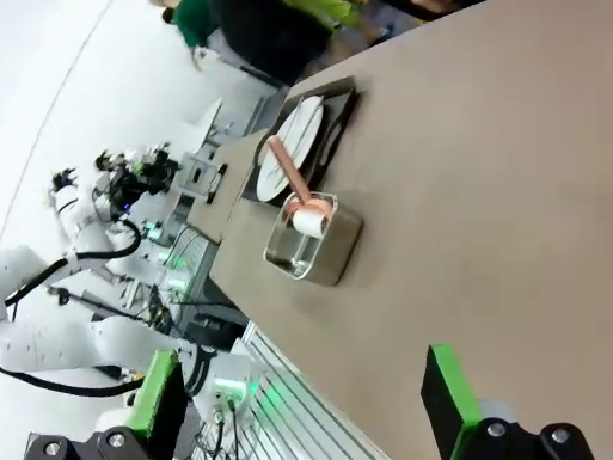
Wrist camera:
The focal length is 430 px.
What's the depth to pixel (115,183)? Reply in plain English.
Along the camera's viewing axis, pixel (115,183) is 1093 millimetres out.
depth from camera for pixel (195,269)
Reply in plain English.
The z-distance from the camera to pixel (195,269) is 2102 millimetres.
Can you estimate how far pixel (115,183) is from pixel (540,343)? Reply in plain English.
Pixel (540,343) and pixel (115,183) sit about 1078 millimetres from each other.
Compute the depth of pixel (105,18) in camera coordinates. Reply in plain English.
The picture puts pixel (105,18) at a depth of 3968 millimetres.
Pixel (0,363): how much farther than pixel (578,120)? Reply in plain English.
Pixel (0,363) is more remote from the camera than pixel (578,120) by 397 millimetres.
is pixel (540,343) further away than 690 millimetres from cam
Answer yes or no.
No
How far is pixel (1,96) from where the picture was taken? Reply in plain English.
Looking through the camera, pixel (1,96) is about 3545 millimetres away.
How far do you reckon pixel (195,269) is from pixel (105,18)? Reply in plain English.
The vector from pixel (195,269) to pixel (105,18) has a length of 3506 millimetres.
